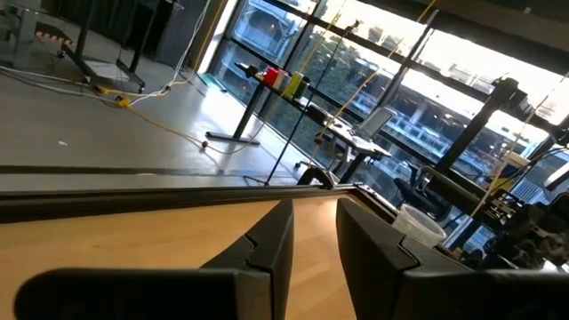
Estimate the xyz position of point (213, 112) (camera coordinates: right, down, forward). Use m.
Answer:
(-0.984, -0.673, 3.868)

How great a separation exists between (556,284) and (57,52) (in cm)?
403.1

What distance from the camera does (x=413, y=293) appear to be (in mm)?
57

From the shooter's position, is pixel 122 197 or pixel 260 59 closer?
pixel 122 197

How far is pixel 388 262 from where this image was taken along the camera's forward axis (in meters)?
0.067

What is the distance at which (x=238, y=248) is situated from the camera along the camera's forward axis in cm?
6.7

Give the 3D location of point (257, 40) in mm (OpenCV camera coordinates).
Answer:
(-438, -1807, 4245)

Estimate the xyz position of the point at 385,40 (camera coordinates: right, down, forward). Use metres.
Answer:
(1.150, -1.425, 3.340)

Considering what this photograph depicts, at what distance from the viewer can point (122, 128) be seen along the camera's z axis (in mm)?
2375

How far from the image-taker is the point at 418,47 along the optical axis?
3.142 metres

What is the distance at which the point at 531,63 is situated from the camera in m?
2.636

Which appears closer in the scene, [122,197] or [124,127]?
[122,197]

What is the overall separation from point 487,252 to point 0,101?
107.24 inches

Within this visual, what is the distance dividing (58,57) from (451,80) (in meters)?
4.109

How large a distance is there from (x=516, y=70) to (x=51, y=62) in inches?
176.52

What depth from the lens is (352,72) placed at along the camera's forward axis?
3.526 metres

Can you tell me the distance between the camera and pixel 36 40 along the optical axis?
2968 mm

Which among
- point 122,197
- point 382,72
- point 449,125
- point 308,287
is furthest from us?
point 382,72

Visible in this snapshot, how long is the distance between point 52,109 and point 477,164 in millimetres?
3592

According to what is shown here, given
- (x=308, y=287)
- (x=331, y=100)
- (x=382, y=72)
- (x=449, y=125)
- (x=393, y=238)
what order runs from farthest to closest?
(x=331, y=100) > (x=382, y=72) > (x=449, y=125) > (x=308, y=287) > (x=393, y=238)

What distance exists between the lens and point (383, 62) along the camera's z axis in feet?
10.961

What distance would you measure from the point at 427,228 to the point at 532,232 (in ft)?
0.585

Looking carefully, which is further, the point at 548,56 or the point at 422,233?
the point at 548,56
